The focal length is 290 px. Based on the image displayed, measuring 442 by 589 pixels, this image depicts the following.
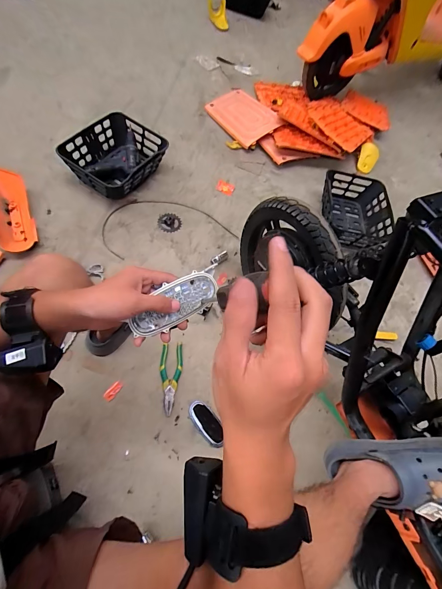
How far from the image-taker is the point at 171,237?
1.03 metres

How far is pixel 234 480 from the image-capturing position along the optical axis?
0.20 m

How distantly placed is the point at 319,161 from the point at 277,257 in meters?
1.39

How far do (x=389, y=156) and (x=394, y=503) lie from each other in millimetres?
1689

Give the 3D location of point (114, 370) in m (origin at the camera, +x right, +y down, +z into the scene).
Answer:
(-0.303, 0.215, 0.816)

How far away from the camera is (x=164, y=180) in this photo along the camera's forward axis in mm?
1130

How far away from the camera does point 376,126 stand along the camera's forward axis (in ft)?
4.88

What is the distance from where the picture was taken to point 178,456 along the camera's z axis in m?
0.74

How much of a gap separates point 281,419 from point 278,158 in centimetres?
126.0

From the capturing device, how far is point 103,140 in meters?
1.11

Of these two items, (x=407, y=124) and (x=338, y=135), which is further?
(x=407, y=124)

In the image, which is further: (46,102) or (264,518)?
(46,102)

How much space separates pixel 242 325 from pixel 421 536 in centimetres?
64.2

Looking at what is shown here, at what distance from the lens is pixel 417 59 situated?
1.58m

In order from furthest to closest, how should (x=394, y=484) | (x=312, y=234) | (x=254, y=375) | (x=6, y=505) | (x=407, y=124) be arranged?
(x=407, y=124)
(x=312, y=234)
(x=394, y=484)
(x=6, y=505)
(x=254, y=375)

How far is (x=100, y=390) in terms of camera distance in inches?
30.85

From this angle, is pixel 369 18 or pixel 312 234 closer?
pixel 312 234

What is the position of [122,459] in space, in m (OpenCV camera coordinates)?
(-0.247, 0.413, 0.722)

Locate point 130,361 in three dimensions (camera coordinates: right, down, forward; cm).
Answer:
(-25.9, 19.2, 82.9)

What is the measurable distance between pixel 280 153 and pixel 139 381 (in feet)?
3.50

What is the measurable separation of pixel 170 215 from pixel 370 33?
1.28 m

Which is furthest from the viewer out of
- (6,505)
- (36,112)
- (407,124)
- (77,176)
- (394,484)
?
(407,124)

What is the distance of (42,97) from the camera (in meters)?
1.27
